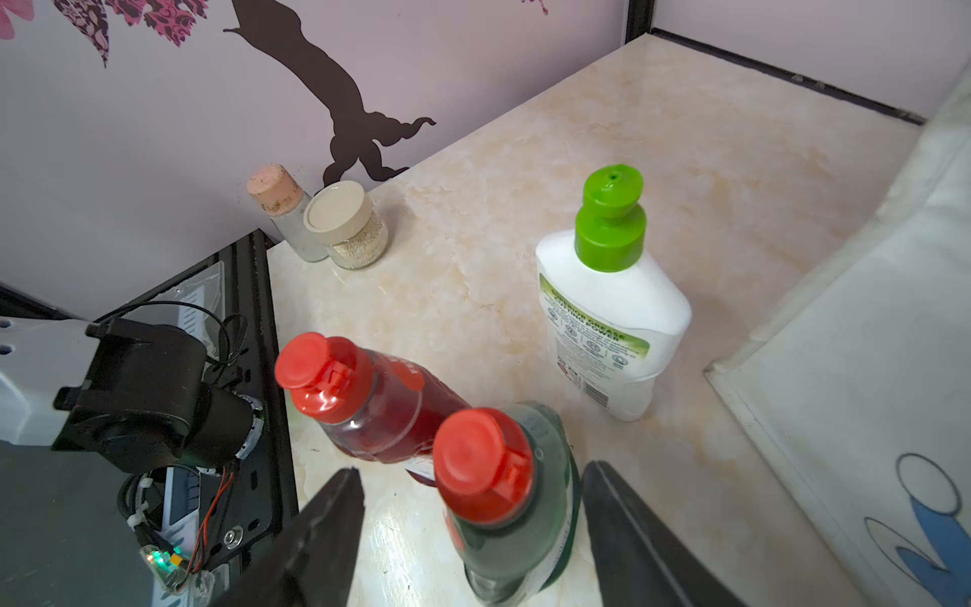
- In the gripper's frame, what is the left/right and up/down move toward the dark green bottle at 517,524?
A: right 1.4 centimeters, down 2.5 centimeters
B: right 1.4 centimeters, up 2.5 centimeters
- A
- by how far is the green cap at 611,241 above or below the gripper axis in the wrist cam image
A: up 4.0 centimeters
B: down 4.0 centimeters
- A
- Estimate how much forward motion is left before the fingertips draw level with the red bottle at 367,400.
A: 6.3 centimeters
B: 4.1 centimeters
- B
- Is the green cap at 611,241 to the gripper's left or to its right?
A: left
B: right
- B
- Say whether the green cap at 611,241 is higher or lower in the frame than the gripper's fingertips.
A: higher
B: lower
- A
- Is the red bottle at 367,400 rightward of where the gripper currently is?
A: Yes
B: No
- B
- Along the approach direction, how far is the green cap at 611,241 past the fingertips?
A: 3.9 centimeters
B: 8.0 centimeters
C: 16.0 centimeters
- B
